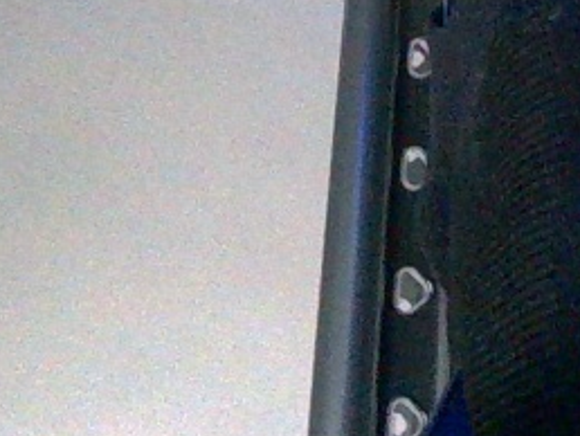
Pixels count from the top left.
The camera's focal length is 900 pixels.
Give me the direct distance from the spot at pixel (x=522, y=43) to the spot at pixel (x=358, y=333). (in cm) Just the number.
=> 30.8
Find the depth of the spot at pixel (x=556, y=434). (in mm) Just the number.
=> 63
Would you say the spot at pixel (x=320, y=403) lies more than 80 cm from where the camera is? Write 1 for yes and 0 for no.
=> 0
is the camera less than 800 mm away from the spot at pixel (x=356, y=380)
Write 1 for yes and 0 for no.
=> 1
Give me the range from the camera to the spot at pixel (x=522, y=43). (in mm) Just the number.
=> 65
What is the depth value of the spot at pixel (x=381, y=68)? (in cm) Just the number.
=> 38.7
